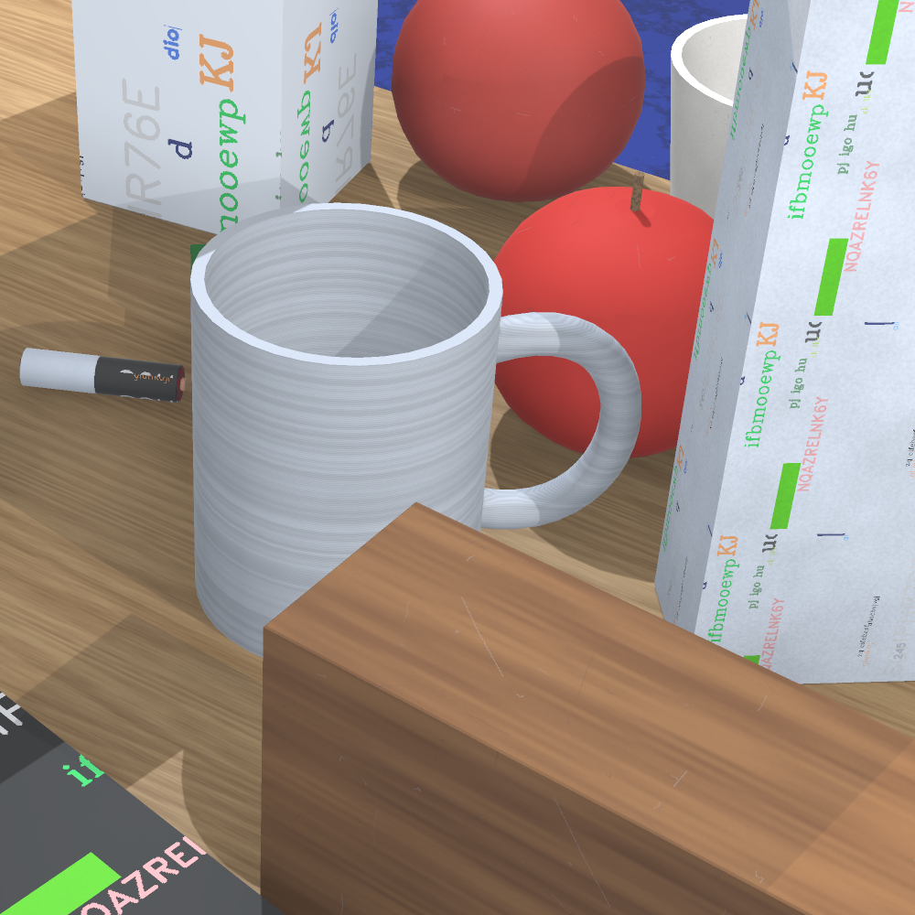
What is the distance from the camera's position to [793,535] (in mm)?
437

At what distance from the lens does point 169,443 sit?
527 millimetres

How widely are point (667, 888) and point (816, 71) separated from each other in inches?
6.07

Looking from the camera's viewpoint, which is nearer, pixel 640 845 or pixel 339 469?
pixel 640 845

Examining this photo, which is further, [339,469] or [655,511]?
[655,511]

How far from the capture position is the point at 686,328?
0.49m

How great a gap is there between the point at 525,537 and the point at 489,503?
0.109 feet

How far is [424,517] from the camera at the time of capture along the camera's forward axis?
0.38m

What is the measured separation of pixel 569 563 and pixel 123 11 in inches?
8.77

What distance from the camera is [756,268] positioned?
39.8 cm

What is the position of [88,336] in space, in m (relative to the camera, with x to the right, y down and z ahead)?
(-0.107, -0.035, 0.566)

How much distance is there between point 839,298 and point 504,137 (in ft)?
0.73

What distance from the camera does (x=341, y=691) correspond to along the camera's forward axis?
351 millimetres

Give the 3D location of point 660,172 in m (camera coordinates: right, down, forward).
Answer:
(0.215, -0.302, 2.076)

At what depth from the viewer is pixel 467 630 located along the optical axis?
0.36 metres

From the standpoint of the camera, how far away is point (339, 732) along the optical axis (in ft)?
1.17

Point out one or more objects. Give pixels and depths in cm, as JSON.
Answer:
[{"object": "mug", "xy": [361, 423], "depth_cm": 41.7}]

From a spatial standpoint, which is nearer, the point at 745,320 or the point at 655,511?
the point at 745,320
